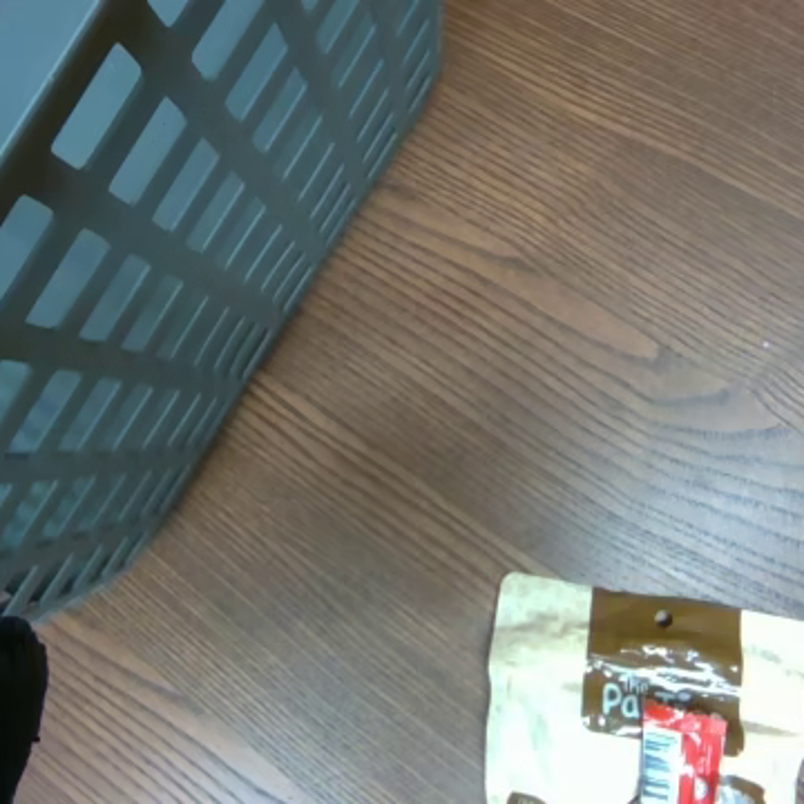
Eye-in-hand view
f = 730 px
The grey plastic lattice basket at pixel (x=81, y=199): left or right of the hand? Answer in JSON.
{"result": "left"}
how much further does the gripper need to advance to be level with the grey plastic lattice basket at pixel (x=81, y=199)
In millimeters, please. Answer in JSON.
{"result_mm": 92}
